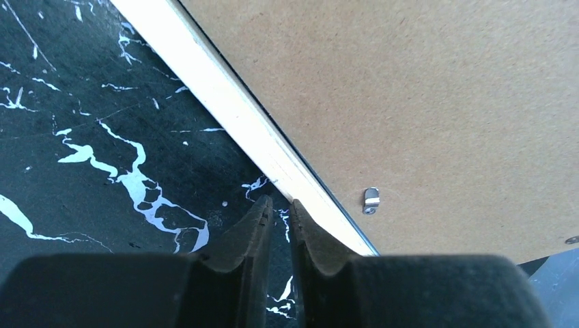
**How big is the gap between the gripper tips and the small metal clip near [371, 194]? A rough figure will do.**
7 cm.

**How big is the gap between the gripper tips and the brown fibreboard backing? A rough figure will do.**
9 cm.

